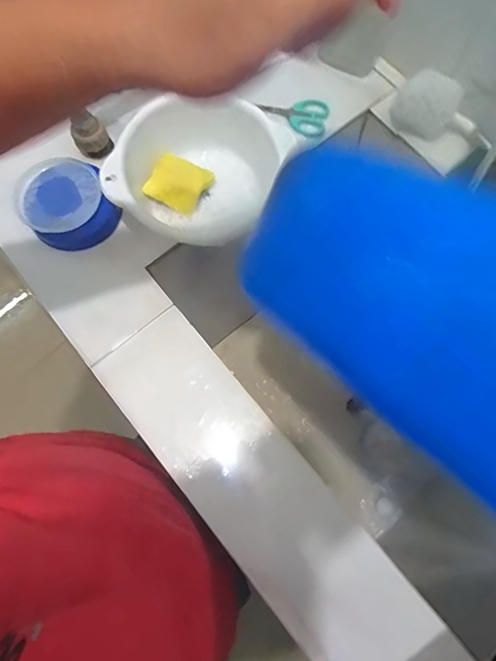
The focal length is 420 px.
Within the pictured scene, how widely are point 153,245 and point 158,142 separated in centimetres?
13.5

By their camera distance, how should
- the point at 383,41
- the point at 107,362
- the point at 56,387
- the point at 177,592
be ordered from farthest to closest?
the point at 56,387 → the point at 383,41 → the point at 107,362 → the point at 177,592

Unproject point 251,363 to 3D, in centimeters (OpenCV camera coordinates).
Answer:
(0.7, 7.3, 93.1)

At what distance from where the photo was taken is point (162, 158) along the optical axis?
0.555m

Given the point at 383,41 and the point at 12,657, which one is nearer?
the point at 12,657

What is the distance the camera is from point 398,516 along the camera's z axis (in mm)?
829

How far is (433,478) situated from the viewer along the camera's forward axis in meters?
0.813

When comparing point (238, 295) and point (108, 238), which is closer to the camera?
point (108, 238)

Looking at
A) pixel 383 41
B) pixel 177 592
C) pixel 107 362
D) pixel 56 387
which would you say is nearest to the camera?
pixel 177 592

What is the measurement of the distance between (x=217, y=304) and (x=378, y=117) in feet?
1.224

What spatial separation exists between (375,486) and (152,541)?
0.636 meters

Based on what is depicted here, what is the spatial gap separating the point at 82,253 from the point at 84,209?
5.7 cm

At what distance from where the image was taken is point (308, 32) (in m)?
0.201

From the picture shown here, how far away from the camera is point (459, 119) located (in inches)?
22.72

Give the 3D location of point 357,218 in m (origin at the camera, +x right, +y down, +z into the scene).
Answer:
(0.099, -0.101, 0.379)

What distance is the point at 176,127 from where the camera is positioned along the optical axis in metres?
0.542

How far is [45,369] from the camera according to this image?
1.401 metres

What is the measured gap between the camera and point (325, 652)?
1.468 ft

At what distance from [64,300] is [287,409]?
536 mm

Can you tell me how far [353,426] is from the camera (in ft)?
2.866

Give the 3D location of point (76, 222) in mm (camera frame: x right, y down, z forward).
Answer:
(-216, -137, 528)

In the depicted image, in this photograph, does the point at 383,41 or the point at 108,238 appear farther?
the point at 383,41

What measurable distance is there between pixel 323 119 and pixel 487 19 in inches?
9.32
